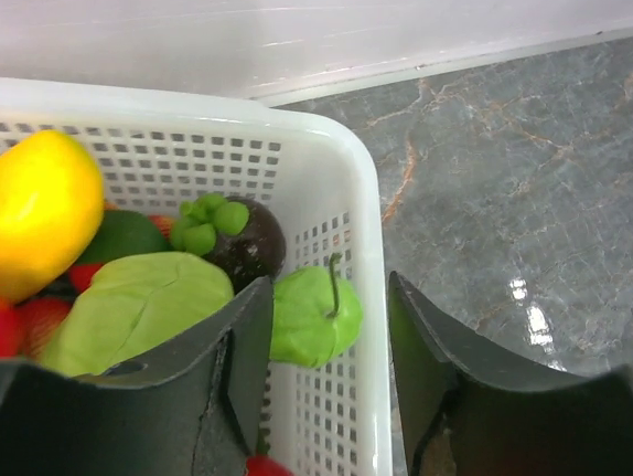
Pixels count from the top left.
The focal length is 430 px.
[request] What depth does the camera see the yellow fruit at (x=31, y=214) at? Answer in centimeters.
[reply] 21
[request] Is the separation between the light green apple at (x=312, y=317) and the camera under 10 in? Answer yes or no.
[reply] Yes.
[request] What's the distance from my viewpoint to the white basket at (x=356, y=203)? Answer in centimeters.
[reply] 23
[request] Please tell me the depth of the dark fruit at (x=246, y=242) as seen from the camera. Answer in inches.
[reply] 10
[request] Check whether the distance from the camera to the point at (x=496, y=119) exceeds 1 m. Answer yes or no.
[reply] No.
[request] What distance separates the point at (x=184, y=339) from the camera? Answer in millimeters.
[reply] 93
